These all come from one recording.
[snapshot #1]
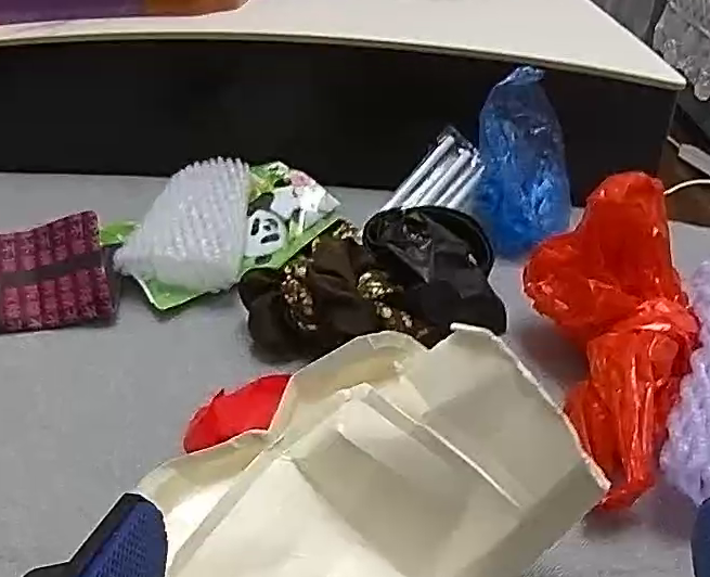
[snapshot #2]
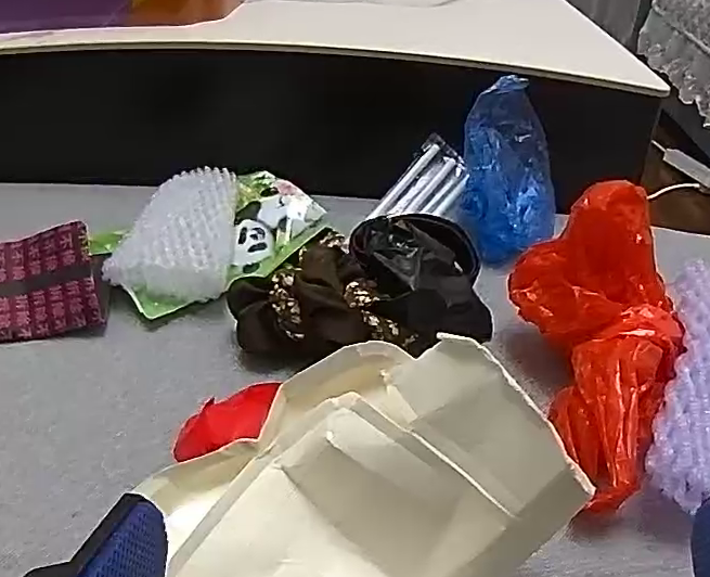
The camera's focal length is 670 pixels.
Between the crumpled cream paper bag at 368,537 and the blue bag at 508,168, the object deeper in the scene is the blue bag.
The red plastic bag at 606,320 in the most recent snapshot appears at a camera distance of 0.267 metres.
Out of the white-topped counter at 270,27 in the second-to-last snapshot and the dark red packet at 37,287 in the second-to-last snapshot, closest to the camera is the dark red packet.
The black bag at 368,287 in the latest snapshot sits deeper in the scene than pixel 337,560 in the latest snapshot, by 0.100 metres.
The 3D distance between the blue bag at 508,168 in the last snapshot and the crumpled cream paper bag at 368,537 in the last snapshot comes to 0.243 metres.
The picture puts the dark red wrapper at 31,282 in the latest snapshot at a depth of 0.308 metres.
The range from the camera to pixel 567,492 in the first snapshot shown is 0.171 metres.
